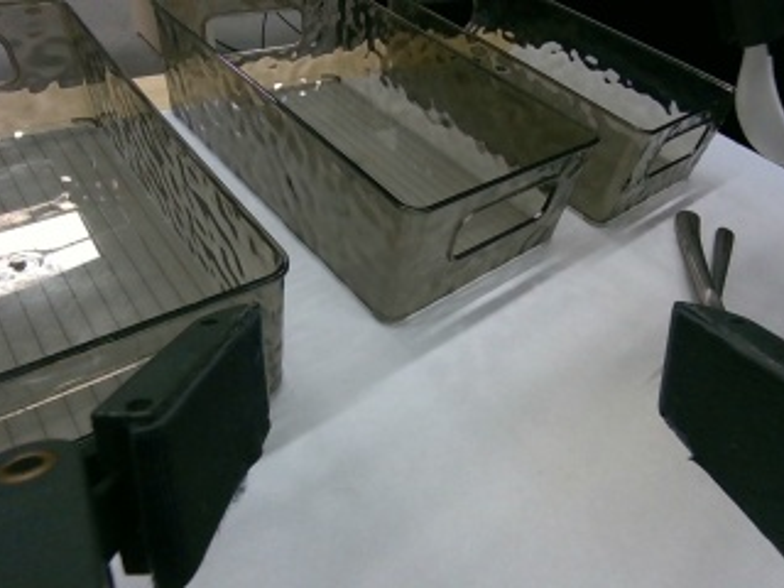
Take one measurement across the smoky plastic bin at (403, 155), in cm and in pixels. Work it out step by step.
Physical size ~ 27.8 cm
Opposite edges: (157, 31), (527, 249)
Size in pixels = sqrt((527 - 157)**2 + (249 - 31)**2) = 429 px
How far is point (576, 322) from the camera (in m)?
0.31
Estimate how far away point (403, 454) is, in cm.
23.1
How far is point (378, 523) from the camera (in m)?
0.21
